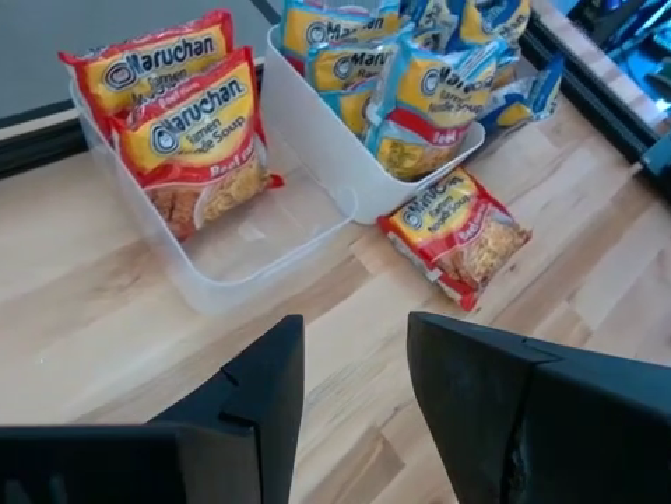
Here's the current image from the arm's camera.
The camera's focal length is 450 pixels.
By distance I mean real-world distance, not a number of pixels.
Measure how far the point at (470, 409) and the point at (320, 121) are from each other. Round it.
About 35 cm
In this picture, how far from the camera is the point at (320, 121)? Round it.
About 39 cm
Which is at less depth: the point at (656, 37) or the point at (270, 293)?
The point at (270, 293)
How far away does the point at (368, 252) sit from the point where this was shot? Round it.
About 43 cm
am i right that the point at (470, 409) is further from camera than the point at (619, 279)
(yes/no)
No
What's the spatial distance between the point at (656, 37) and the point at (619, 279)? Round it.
About 311 cm
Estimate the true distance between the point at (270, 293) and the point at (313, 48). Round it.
About 21 cm
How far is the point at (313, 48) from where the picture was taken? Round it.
About 38 cm
